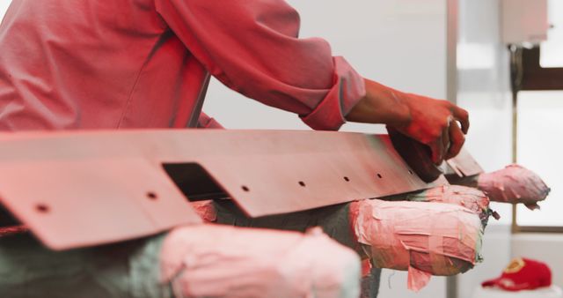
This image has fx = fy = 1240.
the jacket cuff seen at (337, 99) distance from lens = 184.6 cm
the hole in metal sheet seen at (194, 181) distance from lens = 153.4 cm
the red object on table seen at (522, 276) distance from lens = 461.3 cm
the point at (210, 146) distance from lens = 145.1 cm
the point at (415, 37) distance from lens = 317.9 cm
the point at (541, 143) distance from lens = 559.9 cm
